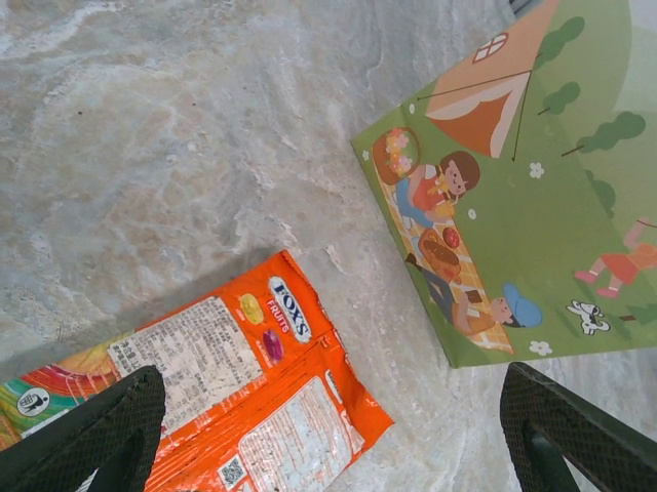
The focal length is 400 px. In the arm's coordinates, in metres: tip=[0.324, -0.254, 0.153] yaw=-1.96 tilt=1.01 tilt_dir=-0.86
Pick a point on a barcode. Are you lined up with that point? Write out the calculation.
Barcode: at (231, 472)
Where the gripper would land, going straight down: (185, 395)
Error right in the image ≈ 0.026 m
Error up in the image ≈ -0.034 m
Image right, in the arm's axes = (cos(yaw), sin(yaw)) = (cos(-1.96), sin(-1.96)) = (-0.379, -0.925)
Image up, in the arm's axes = (-sin(yaw), cos(yaw)) = (0.925, -0.379)
Move = error right * image right + error up * image up = 0.026 * (-0.379, -0.925) + (-0.034) * (0.925, -0.379) = (-0.041, -0.011) m
Goal = tip + move = (0.324, -0.254) + (-0.041, -0.011) = (0.283, -0.265) m
Length of the move = sqrt((-0.041)^2 + (-0.011)^2) = 0.042 m
Lined up (within 0.02 m)? 0.042 >= 0.02, so no
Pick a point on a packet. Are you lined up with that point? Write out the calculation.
Packet: at (270, 410)
Where the gripper would land, going straight down: (185, 395)
Error right in the image ≈ 0.044 m
Error up in the image ≈ -0.007 m
Image right, in the arm's axes = (cos(yaw), sin(yaw)) = (cos(-1.96), sin(-1.96)) = (-0.379, -0.925)
Image up, in the arm's axes = (-sin(yaw), cos(yaw)) = (0.925, -0.379)
Move = error right * image right + error up * image up = 0.044 * (-0.379, -0.925) + (-0.007) * (0.925, -0.379) = (-0.023, -0.038) m
Goal = tip + move = (0.324, -0.254) + (-0.023, -0.038) = (0.301, -0.292) m
Length of the move = sqrt((-0.023)^2 + (-0.038)^2) = 0.044 m
Lined up (within 0.02 m)? 0.044 >= 0.02, so no
